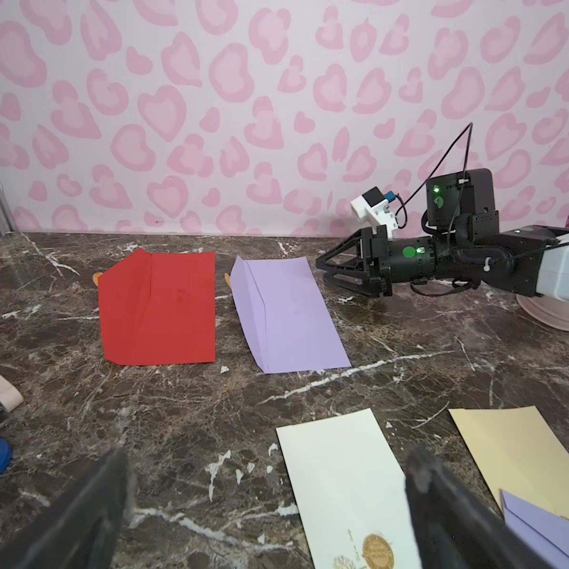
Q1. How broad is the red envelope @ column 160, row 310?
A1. 14.5 cm

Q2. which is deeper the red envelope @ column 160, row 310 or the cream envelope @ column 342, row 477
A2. The red envelope

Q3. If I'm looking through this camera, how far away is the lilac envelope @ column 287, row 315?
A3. 44.8 cm

